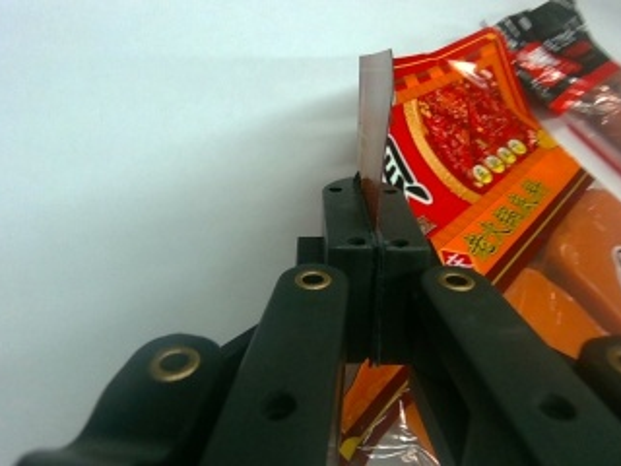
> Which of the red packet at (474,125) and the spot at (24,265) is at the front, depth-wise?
The spot at (24,265) sits closer.
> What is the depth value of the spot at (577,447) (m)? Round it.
Estimated at 0.04 m.
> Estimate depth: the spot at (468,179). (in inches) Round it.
Maybe 6 in.
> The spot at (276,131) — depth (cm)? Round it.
About 16 cm.
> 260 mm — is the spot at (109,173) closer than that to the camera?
Yes.
